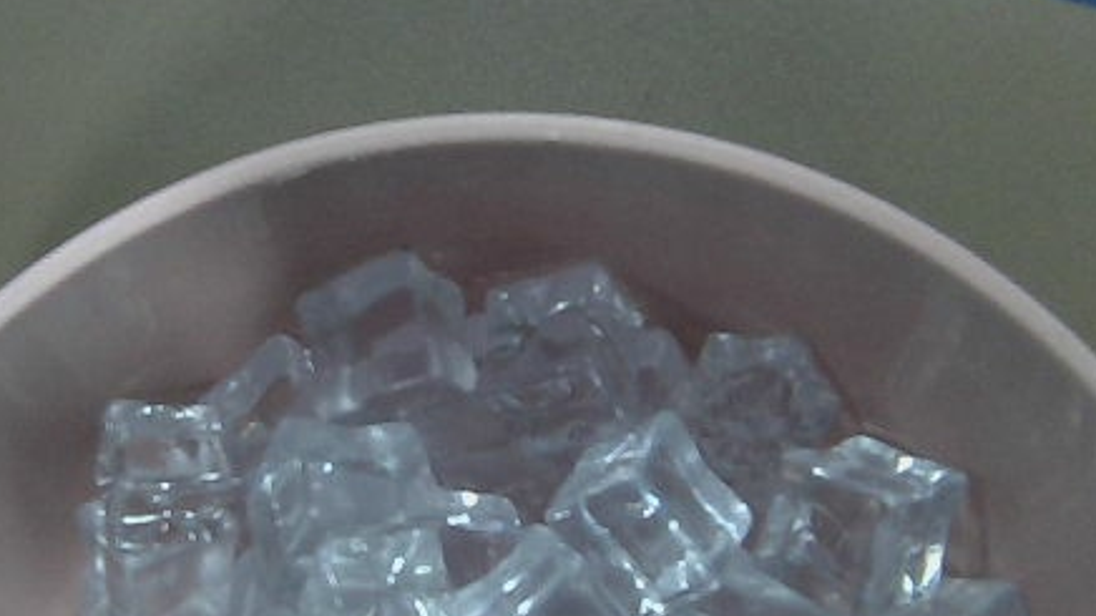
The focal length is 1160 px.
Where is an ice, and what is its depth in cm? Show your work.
Position in the image: (642, 506)
Edges: (594, 445), (704, 589)
Apparent size = sqrt((704 - 594)**2 + (589 - 445)**2) = 181 px
Physical size ~ 2.8 cm
Depth = focal length * physical size / apparent size = 1160 * 2.8 / 181 = 17.9 cm
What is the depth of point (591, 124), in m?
0.139
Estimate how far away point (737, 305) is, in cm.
18.1
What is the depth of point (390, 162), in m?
0.144
